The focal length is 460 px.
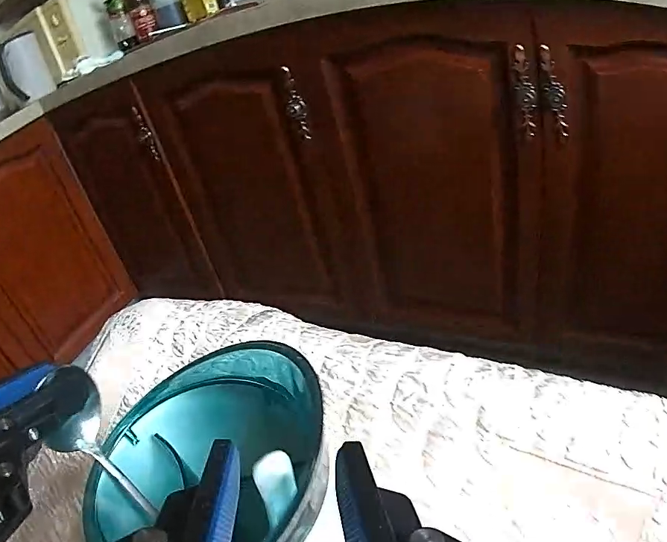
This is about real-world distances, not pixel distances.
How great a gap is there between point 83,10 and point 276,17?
842 millimetres

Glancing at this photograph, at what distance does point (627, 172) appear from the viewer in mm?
595

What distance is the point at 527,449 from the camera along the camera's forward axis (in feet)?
0.716

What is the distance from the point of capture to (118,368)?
34.7 cm

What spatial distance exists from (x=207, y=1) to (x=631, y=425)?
124.0cm

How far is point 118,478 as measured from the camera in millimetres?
177

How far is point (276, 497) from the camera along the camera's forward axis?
13.0cm

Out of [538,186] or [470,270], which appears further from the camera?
[470,270]

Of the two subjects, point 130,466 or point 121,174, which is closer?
point 130,466

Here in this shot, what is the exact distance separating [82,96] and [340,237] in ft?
2.366

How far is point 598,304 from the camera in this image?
0.751 meters

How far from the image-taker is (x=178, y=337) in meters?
0.348

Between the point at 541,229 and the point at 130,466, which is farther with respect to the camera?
the point at 541,229

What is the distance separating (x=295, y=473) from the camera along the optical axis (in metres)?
0.138

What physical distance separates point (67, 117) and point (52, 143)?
0.341ft

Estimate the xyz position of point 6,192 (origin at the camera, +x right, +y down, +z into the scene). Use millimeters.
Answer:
(-826, -233, 948)

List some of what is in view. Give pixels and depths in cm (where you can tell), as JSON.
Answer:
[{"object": "cloth-covered table", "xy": [536, 449], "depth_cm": 21.6}, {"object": "teal see-through container", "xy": [200, 396]}, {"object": "white spoon", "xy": [275, 479], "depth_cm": 13.1}, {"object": "metal spoon", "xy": [73, 411], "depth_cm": 14.9}]

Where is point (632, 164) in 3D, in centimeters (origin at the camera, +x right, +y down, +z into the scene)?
(46.1, -17.7, 58.3)
